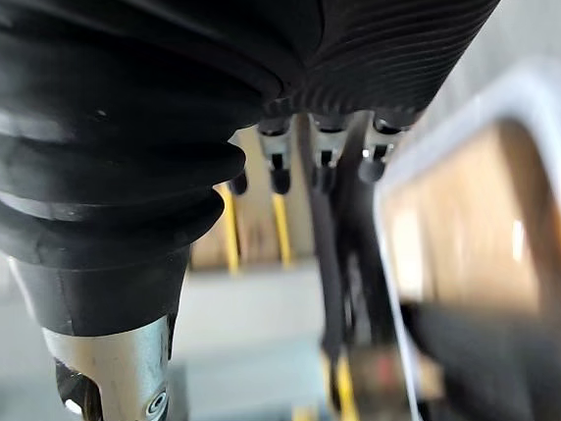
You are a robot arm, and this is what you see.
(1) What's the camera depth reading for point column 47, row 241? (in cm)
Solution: 6.3 centimetres
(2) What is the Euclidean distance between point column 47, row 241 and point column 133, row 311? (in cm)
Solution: 3.5 centimetres
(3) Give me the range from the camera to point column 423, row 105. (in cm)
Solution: 10.0 centimetres
